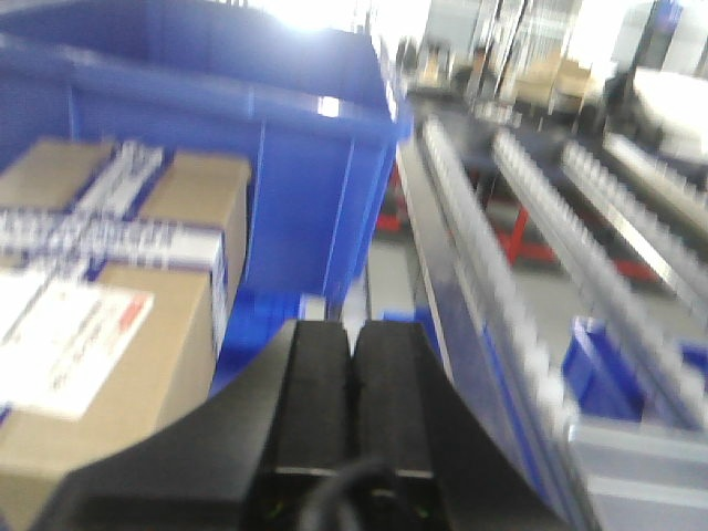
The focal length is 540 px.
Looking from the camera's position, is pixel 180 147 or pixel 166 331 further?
pixel 180 147

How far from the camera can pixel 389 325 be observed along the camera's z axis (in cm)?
11.3

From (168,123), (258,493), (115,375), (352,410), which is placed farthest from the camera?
(168,123)

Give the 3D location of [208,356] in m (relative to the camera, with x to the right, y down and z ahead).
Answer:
(-0.075, 0.066, 0.308)

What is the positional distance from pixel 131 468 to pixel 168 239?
0.843ft

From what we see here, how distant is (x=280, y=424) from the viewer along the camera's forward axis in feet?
0.273

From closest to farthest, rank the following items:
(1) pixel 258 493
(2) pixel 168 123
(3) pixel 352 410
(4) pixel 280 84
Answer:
(1) pixel 258 493, (3) pixel 352 410, (2) pixel 168 123, (4) pixel 280 84

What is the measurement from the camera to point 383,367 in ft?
0.323

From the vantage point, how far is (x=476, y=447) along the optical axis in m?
0.078

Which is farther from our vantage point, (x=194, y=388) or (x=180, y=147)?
(x=180, y=147)

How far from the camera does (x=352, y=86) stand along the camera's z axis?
2.276ft

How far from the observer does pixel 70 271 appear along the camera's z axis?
272 mm

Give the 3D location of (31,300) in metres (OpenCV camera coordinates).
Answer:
(-0.144, 0.028, 0.257)

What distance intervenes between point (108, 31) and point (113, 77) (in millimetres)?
399

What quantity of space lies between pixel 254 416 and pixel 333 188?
333 mm

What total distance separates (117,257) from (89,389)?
7.7 centimetres

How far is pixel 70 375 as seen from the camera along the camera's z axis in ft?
0.770

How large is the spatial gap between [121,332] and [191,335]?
0.033 meters

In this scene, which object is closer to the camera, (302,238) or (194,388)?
(194,388)

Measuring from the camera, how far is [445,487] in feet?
0.221

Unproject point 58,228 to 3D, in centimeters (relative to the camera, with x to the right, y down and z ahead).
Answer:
(-15.9, -0.6, 30.9)

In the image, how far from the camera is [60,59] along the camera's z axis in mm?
339

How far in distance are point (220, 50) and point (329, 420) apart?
0.718m
